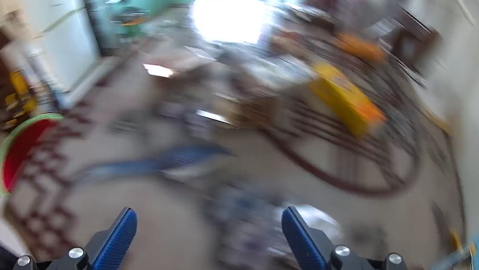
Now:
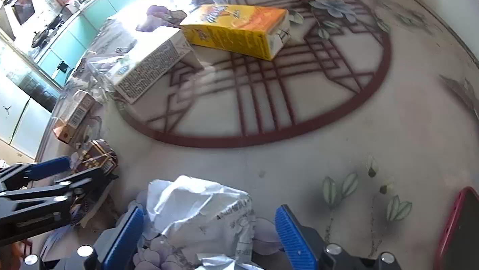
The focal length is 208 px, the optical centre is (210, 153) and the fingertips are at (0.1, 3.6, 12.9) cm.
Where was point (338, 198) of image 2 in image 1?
[366, 237]
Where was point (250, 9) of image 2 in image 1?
[359, 92]
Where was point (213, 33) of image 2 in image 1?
[335, 96]
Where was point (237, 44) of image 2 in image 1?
[344, 114]
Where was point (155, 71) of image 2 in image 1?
[286, 92]
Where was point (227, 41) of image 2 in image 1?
[339, 107]
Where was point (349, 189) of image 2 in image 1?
[372, 235]
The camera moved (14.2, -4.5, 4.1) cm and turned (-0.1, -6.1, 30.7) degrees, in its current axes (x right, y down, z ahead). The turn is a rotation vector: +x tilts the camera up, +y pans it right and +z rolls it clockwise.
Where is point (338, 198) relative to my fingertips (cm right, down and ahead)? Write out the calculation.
Same point in image 1: (366, 237)
Lens distortion: too large to triangulate
Depth by eye ≈ 12.1 cm
Right of the camera ≈ 8.8 cm
Down from the camera ≈ 3.1 cm
From the fingertips = (right, down, depth) − fingertips = (8.8, 3.1, 12.1) − (0.1, 3.6, 12.9) = (8.7, -0.5, -0.8) cm
Between the fingers? no
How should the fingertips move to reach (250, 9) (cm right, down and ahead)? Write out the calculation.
Same point in image 1: (359, 92)
Lens distortion: too large to triangulate
Depth by eye ≈ 19.6 cm
Right of the camera ≈ 4.7 cm
Down from the camera ≈ -16.7 cm
From the fingertips = (right, down, depth) − fingertips = (4.7, -16.7, 19.6) − (0.1, 3.6, 12.9) = (4.6, -20.3, 6.7) cm
Between the fingers? no
